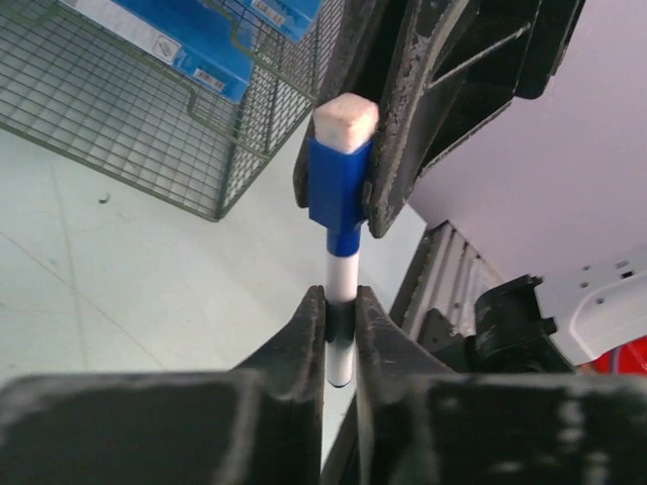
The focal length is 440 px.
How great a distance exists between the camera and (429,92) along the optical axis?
103 millimetres

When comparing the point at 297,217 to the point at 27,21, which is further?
the point at 297,217

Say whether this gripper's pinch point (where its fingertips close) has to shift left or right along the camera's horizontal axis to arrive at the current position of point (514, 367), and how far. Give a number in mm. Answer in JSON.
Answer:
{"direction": "right", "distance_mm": 146}

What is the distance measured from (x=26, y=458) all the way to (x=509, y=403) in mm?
34

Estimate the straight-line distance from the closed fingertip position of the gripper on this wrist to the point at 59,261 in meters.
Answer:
0.22

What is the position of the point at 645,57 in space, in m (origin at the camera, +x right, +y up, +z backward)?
(0.375, 0.216, -0.479)

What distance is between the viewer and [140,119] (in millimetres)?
390

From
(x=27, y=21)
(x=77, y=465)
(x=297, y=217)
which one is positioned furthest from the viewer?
(x=297, y=217)

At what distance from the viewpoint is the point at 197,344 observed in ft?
1.02

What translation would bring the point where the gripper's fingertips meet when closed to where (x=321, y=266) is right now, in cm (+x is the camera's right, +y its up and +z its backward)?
(-0.8, -0.6, -29.2)

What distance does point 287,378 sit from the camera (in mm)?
74

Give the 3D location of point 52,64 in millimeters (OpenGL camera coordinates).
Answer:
(-218, 144, -362)

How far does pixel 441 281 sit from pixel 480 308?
0.18m

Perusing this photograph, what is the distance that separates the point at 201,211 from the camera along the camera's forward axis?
0.38m

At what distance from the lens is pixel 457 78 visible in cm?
12.2

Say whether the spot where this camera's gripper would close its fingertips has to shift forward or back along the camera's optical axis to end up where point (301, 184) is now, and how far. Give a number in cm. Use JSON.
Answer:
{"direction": "back", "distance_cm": 4.6}

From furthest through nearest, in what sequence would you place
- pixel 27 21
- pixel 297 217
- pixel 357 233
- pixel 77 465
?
pixel 297 217
pixel 27 21
pixel 357 233
pixel 77 465

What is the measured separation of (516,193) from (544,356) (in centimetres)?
34.9

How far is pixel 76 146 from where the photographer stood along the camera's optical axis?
0.34 metres

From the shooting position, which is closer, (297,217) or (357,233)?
(357,233)

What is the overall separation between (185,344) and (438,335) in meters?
0.29

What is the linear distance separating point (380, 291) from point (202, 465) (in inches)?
17.96

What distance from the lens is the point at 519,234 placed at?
25.36 inches

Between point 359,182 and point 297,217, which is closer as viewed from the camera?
point 359,182

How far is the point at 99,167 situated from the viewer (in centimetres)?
33.7

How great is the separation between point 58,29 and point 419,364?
44.5cm

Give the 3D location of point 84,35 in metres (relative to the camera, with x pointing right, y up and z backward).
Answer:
(-0.215, 0.187, -0.404)
